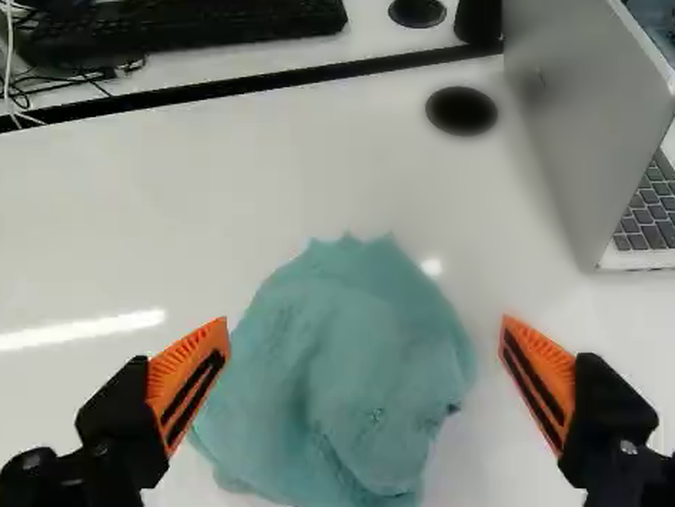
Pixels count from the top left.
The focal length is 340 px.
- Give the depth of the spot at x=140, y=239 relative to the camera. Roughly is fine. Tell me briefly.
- It's about 36 cm away.
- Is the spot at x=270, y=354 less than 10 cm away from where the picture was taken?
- No
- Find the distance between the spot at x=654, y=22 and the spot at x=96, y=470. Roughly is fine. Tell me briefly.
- 290 cm or so.
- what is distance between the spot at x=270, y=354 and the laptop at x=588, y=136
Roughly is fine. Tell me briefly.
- Around 27 cm.
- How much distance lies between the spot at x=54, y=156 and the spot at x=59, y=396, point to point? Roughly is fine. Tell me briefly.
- They're about 28 cm apart.
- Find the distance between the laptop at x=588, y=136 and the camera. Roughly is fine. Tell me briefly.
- It's about 22 cm away.
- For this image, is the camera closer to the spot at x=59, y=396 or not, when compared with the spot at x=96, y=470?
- No
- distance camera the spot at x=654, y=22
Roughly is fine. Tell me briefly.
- That's 179 cm.
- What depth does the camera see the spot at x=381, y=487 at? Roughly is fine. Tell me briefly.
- Its depth is about 21 cm.
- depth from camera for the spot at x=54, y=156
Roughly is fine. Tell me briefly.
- About 42 cm from the camera.
